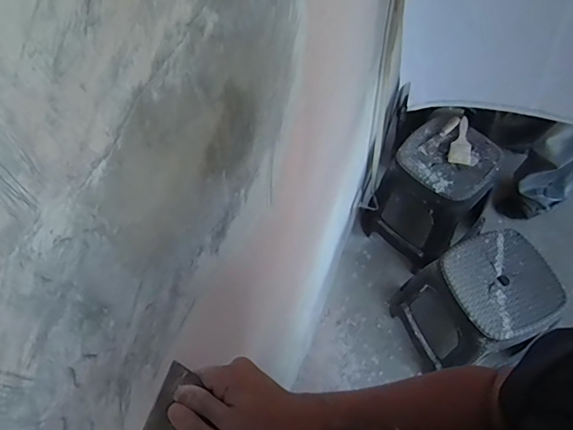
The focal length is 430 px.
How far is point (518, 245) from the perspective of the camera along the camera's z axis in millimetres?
1221

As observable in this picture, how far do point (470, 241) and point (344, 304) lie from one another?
0.567m

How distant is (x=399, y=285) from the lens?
1681mm

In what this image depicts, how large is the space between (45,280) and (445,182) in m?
1.267

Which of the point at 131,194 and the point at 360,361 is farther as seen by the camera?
the point at 360,361

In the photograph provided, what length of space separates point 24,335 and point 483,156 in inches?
54.97

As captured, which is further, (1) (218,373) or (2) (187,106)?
(1) (218,373)

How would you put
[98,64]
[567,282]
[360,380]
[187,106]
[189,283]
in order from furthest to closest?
[567,282] > [360,380] > [189,283] > [187,106] > [98,64]

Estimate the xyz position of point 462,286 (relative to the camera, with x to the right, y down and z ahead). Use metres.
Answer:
(0.478, 0.195, 1.159)

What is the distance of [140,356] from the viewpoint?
0.338 m

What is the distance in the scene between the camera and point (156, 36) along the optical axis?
0.784 feet

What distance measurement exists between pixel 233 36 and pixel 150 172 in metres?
0.128

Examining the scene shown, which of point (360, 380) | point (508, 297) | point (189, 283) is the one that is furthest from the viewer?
point (360, 380)

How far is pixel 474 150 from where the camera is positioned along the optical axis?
53.76 inches

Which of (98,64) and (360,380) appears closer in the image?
(98,64)

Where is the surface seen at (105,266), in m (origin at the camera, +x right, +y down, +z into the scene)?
(-0.110, 0.032, 0.259)

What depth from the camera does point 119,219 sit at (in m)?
0.257

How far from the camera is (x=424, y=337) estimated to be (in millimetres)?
1440

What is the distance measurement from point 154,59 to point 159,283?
0.168 m

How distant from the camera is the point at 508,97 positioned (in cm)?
89.9

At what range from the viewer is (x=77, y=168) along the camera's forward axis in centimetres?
21.4

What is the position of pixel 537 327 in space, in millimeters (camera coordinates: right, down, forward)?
(656, 295, 1113)
